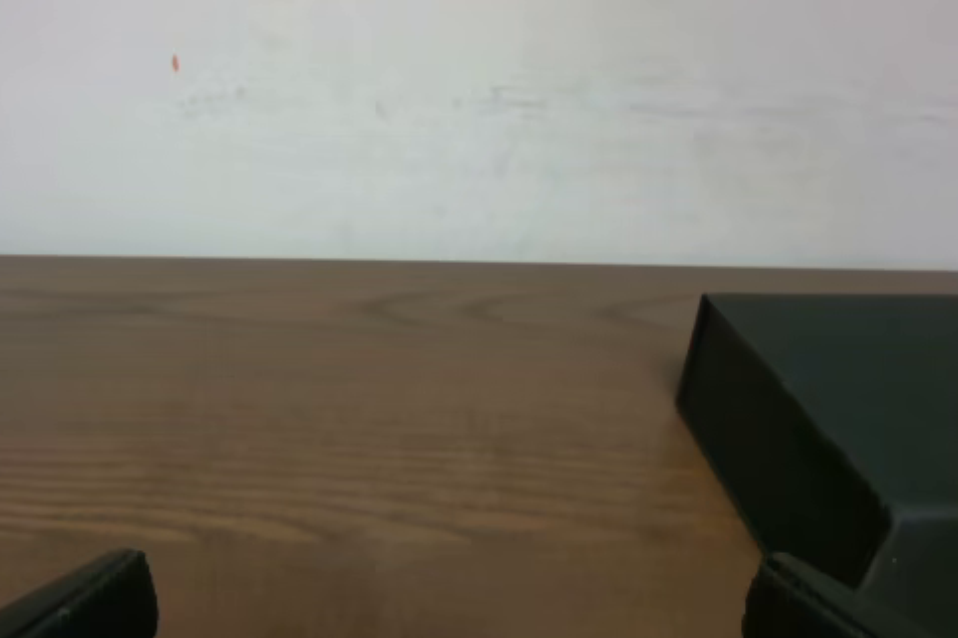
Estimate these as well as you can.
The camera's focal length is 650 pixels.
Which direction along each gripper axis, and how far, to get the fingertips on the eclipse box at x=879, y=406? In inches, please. right: 7.7 in, then down: 2.9 in, then forward: 7.1 in
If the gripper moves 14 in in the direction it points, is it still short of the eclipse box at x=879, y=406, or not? no
